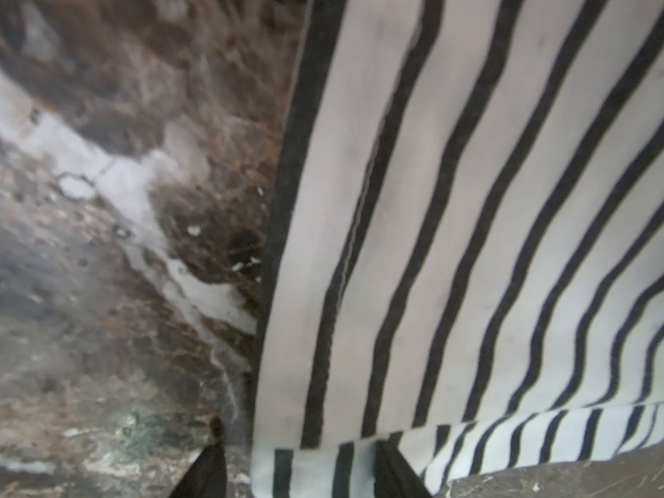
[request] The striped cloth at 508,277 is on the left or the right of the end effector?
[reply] right
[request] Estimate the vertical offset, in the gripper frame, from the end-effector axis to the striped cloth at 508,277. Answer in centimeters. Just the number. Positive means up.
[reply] 4.9
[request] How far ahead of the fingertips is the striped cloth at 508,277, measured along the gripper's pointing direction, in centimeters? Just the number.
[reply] 1.8
